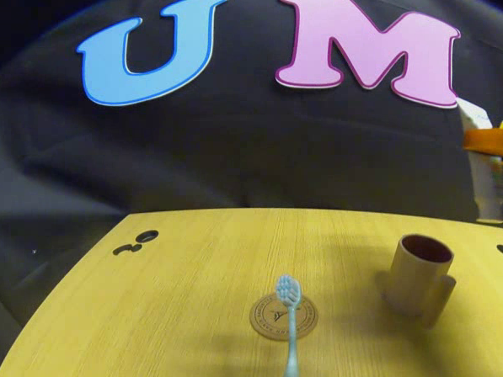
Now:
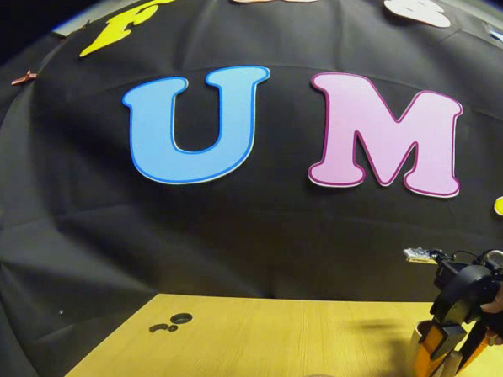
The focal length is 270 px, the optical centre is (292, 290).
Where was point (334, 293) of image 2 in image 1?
[314, 204]
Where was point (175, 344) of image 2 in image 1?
[136, 265]
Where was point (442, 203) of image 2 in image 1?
[439, 113]
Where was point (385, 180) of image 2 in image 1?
[368, 83]
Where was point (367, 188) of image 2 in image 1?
[347, 90]
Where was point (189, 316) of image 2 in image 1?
[156, 233]
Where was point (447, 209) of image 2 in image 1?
[445, 120]
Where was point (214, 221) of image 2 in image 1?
[176, 134]
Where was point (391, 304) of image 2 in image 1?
[378, 214]
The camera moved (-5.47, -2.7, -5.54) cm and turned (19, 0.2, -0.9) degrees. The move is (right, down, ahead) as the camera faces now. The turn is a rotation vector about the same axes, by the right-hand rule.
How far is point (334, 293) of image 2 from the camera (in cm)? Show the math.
Same point in image 1: (314, 204)
Lens distortion: too large to triangulate
Depth ≈ 67.1 cm
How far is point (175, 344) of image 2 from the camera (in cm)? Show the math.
Same point in image 1: (136, 265)
Lens distortion: too large to triangulate
Depth ≈ 46.9 cm
